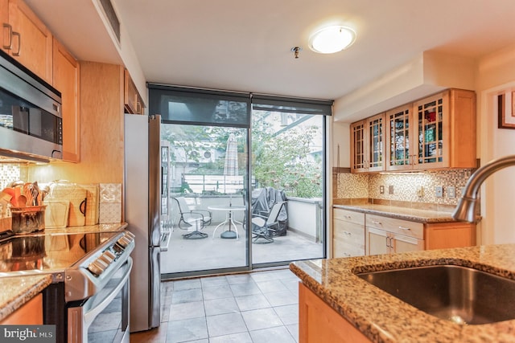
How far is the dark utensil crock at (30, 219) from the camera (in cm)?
166.4
